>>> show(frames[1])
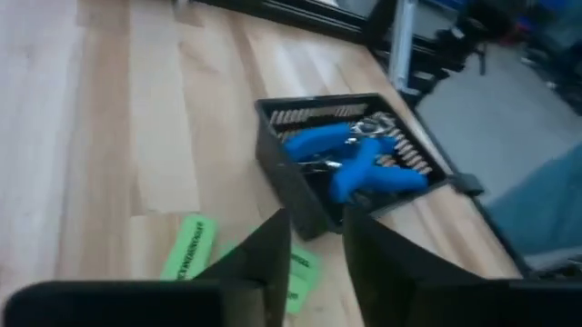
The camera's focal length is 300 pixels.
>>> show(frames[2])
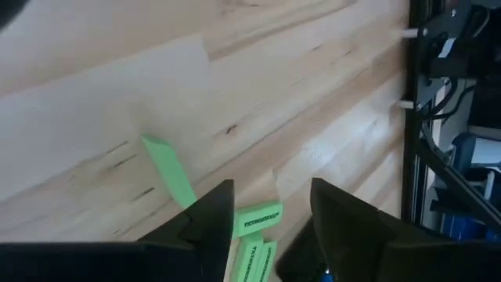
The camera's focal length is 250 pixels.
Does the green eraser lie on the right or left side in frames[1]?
left
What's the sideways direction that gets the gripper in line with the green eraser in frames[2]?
left
